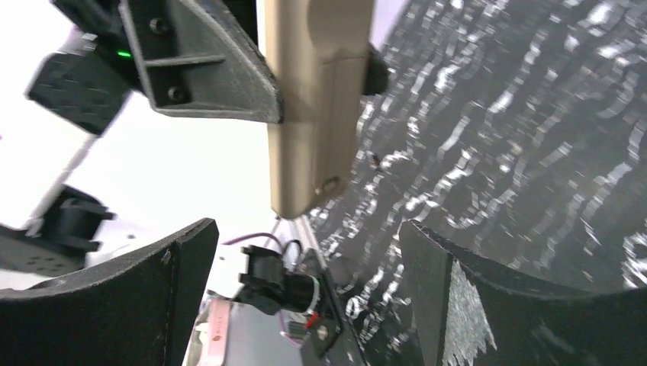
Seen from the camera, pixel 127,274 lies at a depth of 3.2 inches.
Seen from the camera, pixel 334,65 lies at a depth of 5.0 inches.
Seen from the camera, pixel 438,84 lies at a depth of 19.1 inches.
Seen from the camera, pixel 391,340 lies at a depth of 15.4 inches.
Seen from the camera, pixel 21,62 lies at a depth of 22.3 inches.
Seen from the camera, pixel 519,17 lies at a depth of 15.6 inches.
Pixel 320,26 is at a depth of 4.6 inches.
